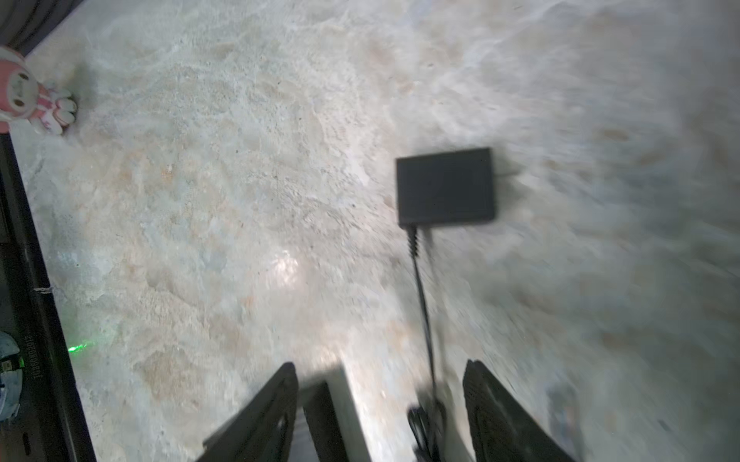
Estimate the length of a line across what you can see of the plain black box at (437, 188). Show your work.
True size ~ 4.6 cm
Edge pixels: (397, 192), (492, 184)
Apparent size = sqrt((492 - 397)**2 + (192 - 184)**2) = 95 px
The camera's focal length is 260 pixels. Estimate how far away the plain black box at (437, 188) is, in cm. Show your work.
Distance = focal length * true size / apparent size = 260 * 4.6 / 95 = 12.6 cm
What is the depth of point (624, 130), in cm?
13.7
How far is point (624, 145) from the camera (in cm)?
13.7
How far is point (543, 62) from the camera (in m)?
0.15
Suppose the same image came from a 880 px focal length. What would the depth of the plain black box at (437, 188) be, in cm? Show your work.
Distance = focal length * true size / apparent size = 880 * 4.6 / 95 = 42.6 cm
